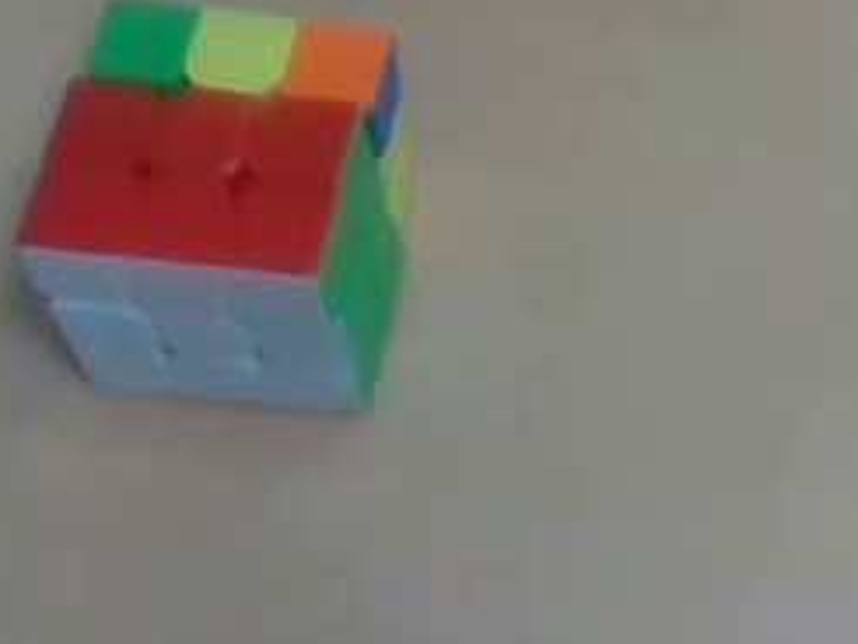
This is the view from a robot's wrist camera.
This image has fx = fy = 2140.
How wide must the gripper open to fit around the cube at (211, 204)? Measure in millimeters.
70 millimeters
